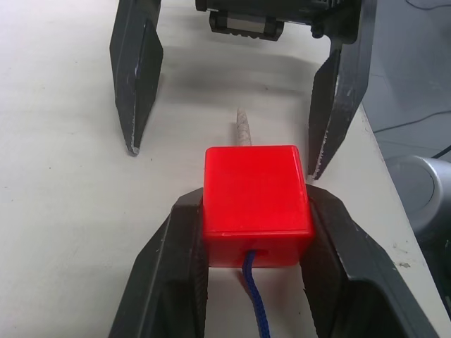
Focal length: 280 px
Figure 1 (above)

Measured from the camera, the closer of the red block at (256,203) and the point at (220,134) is the red block at (256,203).
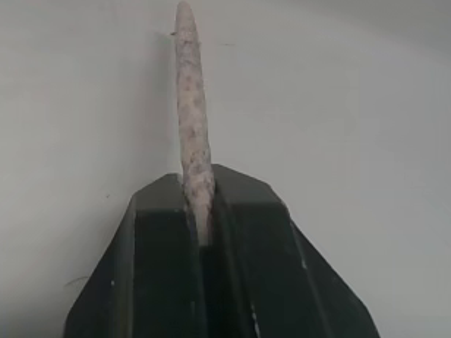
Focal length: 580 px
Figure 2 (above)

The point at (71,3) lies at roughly 4.9 inches from the camera.
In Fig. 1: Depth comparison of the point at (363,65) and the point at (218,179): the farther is the point at (363,65).
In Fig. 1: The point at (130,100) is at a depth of 4.2 inches.
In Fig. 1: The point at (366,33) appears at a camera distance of 4.2 inches.
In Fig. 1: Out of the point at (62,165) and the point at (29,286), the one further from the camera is the point at (62,165).
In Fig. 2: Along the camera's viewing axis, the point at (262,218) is 3.0 inches out.
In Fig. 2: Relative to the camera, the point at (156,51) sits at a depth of 4.8 inches.
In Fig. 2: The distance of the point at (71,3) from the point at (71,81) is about 0.8 inches.
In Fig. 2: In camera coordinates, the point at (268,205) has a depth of 3.1 inches.
